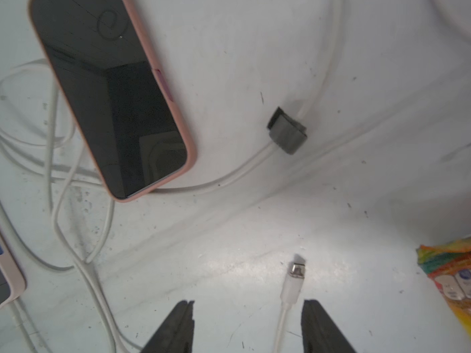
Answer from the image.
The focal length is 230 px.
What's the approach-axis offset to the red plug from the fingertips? I don't see a red plug.
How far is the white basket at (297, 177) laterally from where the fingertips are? I can't see the white basket here.
